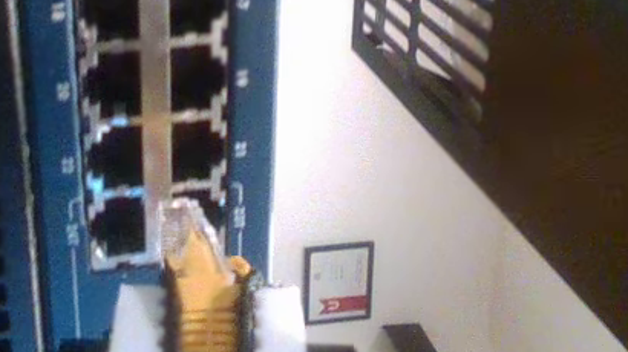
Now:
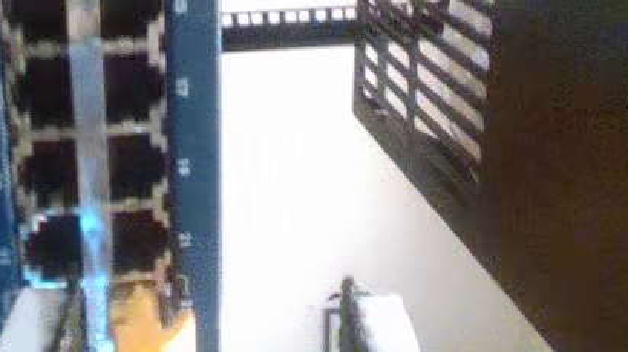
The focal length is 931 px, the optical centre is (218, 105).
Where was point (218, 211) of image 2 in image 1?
[272, 123]
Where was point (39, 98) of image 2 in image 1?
[106, 9]
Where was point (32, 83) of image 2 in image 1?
out of view
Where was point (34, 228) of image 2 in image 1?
[98, 138]
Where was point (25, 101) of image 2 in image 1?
[92, 14]
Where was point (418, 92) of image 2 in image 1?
[421, 25]
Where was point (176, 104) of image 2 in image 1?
[237, 18]
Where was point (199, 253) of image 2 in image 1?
[253, 163]
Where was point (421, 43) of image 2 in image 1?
out of view
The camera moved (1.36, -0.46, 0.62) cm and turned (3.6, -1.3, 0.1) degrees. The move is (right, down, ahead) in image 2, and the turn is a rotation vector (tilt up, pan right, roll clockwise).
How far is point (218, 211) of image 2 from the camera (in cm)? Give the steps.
Same point in image 1: (272, 123)
Lens distortion: small
Corrected for the turn = (272, 123) rotated by (-3.6, 1.3, -0.1) degrees = (294, 182)
Parallax in x = 294 − 218 = 76 px
Pixels from centre = 294 − 218 = 76 px
Depth = (focal length × move right − pixels from centre × move ahead) ÷ parallax = (931 × 1.36 − 76 × 0.62) ÷ 76 = (1266.16 − 47.12) ÷ 76 = 1219.04 ÷ 76 = 16.0 cm
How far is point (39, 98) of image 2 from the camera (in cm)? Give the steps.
Same point in image 1: (106, 9)
Lens distortion: small
Corrected for the turn = (106, 9) rotated by (-3.6, 1.3, -0.1) degrees = (128, 68)
Parallax in x = 128 − 39 = 89 px
Pixels from centre = 128 − 218 = -90 px
Depth = (focal length × move right − pixels from centre × move ahead) ÷ parallax = (931 × 1.36 − (-90) × 0.62) ÷ 89 = (1266.16 − (-55.8)) ÷ 89 = 1321.96 ÷ 89 = 14.9 cm
